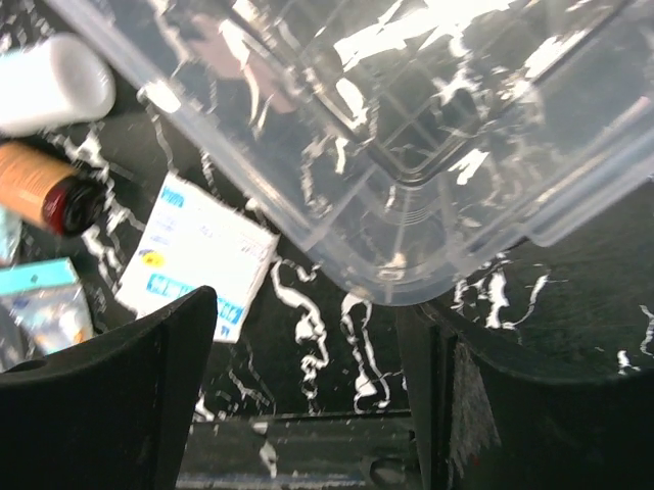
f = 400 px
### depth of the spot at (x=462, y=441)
8.1 cm

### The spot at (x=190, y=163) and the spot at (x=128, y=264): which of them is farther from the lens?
the spot at (x=128, y=264)

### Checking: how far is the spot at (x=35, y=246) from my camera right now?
32.4 cm

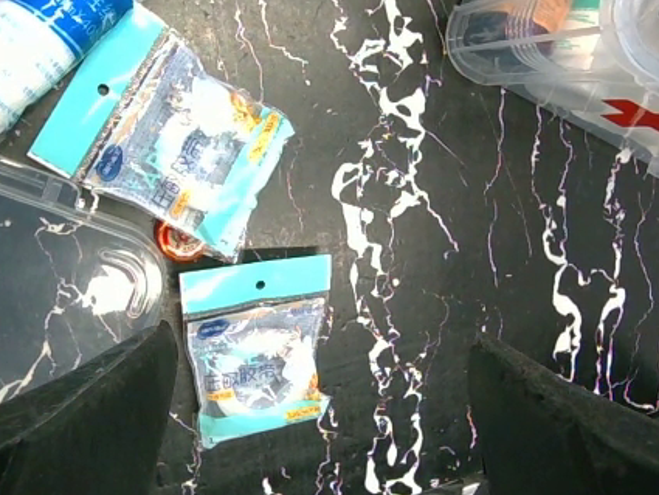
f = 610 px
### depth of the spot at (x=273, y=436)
33.6 cm

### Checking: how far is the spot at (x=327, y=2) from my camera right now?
30.0 cm

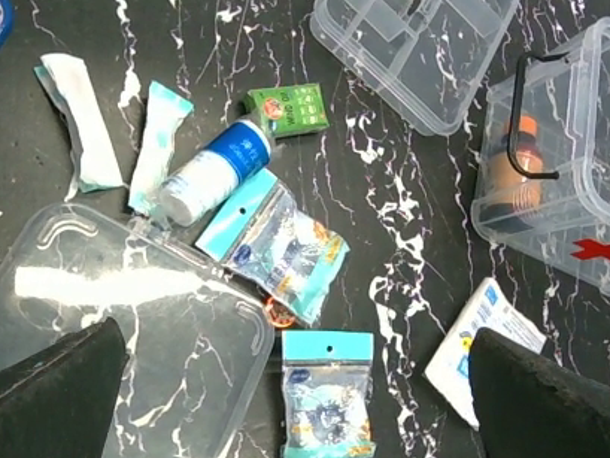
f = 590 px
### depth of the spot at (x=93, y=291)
35.5 cm

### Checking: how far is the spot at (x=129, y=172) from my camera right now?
38.2 cm

